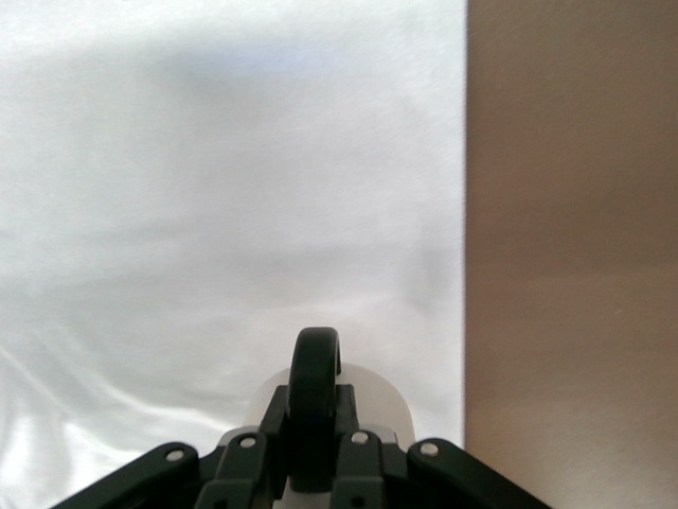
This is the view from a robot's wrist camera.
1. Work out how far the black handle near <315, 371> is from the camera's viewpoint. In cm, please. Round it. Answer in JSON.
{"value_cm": 14}
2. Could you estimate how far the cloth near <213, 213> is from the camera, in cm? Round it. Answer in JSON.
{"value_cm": 23}
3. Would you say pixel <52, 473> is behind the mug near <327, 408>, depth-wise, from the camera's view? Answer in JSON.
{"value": true}
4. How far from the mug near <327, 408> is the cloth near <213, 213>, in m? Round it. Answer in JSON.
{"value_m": 0.14}
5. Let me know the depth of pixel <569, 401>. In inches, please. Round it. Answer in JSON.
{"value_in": 11}
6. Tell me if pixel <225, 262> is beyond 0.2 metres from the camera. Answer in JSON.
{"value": true}
